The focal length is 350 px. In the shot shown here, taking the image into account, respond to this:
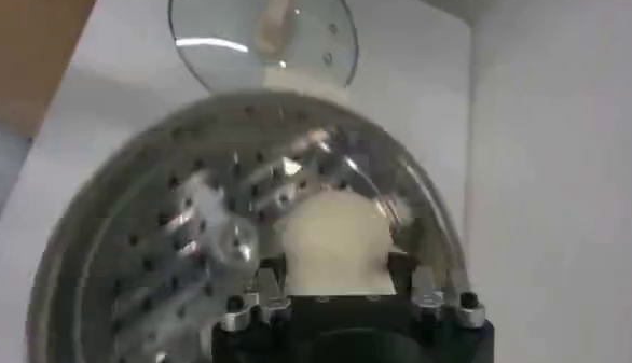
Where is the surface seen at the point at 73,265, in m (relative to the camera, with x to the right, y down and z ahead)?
(-0.156, 0.054, 0.228)

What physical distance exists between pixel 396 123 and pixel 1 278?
0.532 m

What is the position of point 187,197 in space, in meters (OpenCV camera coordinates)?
(-0.107, 0.013, 0.294)

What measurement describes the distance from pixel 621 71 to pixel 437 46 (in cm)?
30.6

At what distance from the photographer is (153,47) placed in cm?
46.8

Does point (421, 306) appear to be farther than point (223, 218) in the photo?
No

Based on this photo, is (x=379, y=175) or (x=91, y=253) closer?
(x=91, y=253)

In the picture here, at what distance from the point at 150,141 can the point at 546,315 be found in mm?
453

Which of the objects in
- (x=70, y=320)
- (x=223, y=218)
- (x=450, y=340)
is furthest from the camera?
(x=223, y=218)

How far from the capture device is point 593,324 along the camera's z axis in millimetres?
351

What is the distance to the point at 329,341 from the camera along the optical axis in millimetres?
110

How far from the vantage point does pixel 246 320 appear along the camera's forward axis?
12.2cm

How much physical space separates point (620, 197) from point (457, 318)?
13.89 inches

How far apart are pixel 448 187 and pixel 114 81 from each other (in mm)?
504

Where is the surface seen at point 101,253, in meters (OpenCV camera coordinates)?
(-0.158, 0.053, 0.261)

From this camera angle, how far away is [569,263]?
1.278 feet

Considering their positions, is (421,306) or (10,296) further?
(10,296)

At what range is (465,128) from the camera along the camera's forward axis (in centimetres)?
61.0

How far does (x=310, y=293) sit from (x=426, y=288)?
0.193ft

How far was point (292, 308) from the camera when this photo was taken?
0.130 m

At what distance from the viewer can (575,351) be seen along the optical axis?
1.183 feet

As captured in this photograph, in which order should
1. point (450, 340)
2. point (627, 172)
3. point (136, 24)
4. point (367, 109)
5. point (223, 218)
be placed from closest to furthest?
point (450, 340) < point (223, 218) < point (627, 172) < point (136, 24) < point (367, 109)

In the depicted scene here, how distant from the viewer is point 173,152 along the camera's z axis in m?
0.291
